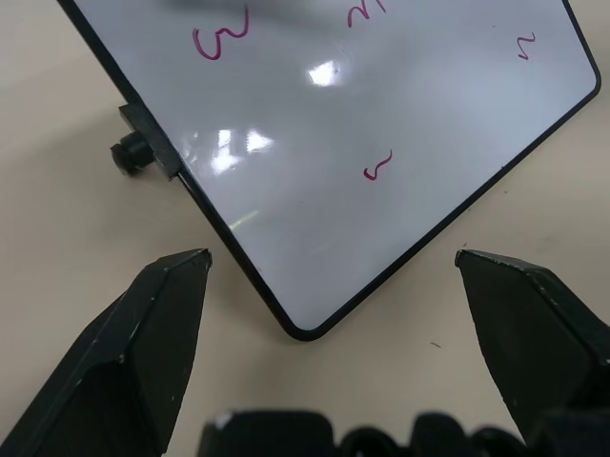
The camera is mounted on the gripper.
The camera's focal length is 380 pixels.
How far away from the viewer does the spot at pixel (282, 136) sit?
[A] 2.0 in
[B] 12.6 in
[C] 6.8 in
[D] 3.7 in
[C]
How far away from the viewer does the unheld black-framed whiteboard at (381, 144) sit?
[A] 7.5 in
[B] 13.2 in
[A]
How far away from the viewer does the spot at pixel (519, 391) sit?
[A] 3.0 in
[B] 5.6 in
[A]
